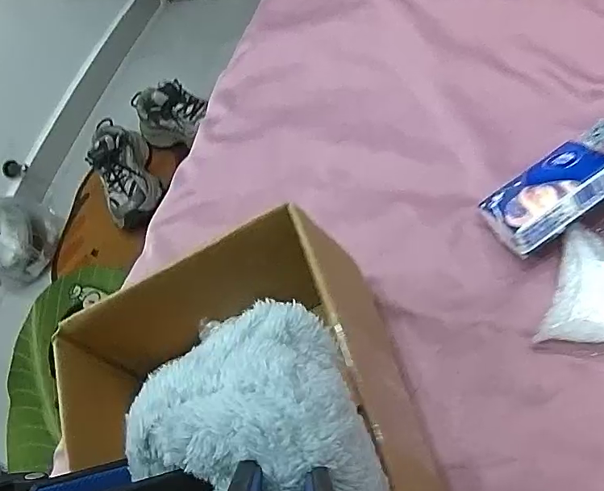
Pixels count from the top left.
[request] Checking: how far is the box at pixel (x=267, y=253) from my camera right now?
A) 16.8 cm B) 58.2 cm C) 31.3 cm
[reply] C
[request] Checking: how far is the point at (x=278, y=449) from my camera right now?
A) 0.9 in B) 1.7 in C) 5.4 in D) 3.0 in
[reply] C
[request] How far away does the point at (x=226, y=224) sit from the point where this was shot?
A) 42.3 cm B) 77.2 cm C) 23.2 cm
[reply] A
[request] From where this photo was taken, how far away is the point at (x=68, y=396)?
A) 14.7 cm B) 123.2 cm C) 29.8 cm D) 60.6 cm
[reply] C
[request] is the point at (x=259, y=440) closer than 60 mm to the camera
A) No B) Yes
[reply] A
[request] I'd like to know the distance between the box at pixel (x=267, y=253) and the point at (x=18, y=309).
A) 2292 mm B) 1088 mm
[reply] B
